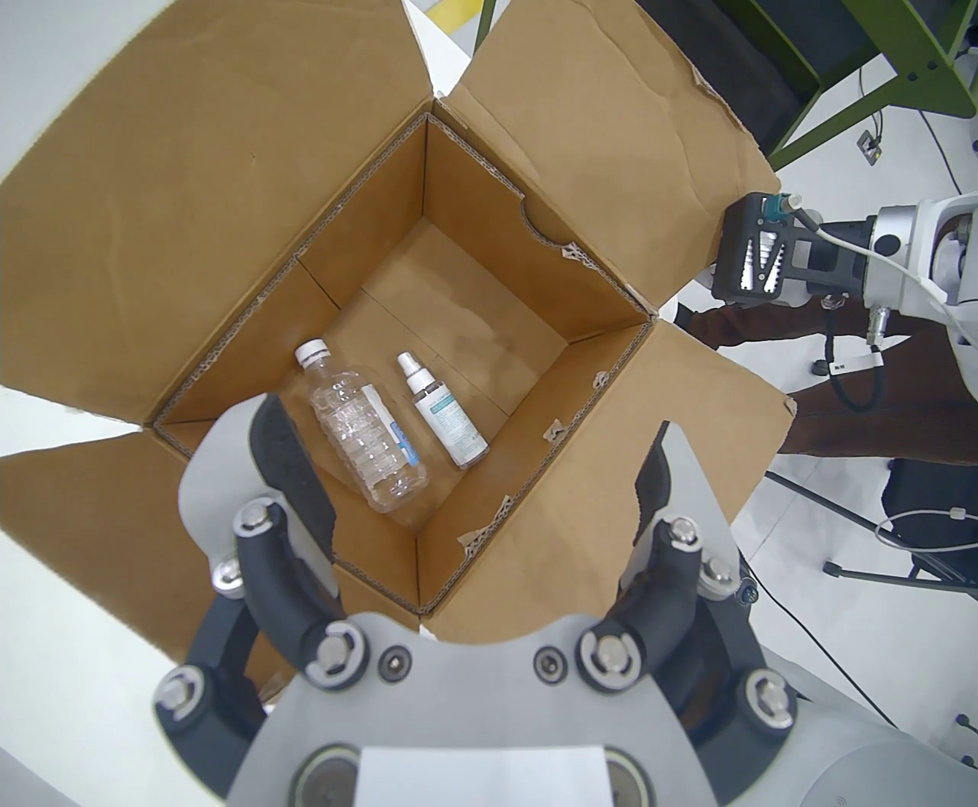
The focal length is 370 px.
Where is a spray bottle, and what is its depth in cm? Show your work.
Pixel: (442, 415)
Edges: (402, 353), (476, 461)
Apparent size = √((476 − 402)² + (461 − 353)²) = 131 px
Actual size ≈ 14.0 cm
Depth = focal length × actual size / apparent size = 370 × 14.0 / 131 = 39.5 cm
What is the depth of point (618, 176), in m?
0.244
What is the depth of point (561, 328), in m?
0.424
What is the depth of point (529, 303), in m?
0.423
